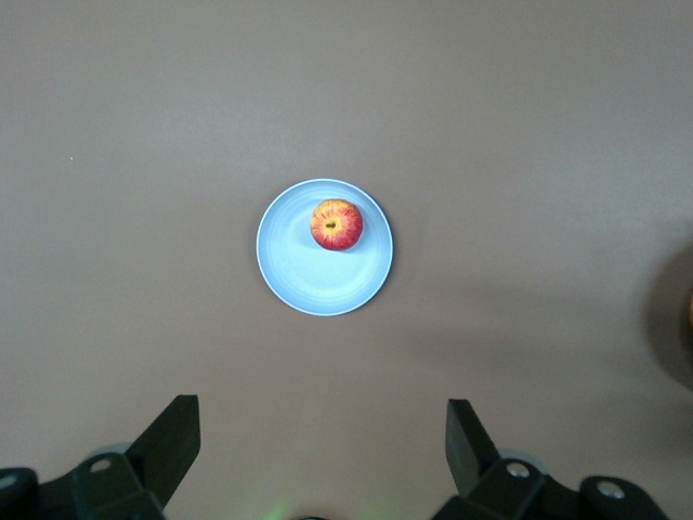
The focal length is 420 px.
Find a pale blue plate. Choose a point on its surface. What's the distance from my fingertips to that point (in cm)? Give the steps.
Where the fingertips would meet: pixel (323, 423), depth ≈ 16.4 cm
Pale blue plate: pixel (323, 282), depth ≈ 63.4 cm
Ahead = object depth − fingertip depth = 63.4 − 16.4 = 47.0 cm
Right of the fingertips ≈ -3.0 cm
Down from the fingertips ≈ -3.6 cm
Distance = √(ahead² + right² + down²) = √(47.0² + (-3.0)² + (-3.6)²) = 47.2 cm
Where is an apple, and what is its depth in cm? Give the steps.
Pixel: (336, 221)
Edges: (310, 224), (362, 224)
Span in the image = 362 − 310 = 52 px
Real span ≈ 7.0 cm
Depth = focal length × real span ÷ span in the image = 420 × 7.0 ÷ 52 = 56.5 cm
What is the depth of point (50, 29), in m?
0.62
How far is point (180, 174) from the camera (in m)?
0.64
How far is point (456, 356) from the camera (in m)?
0.64
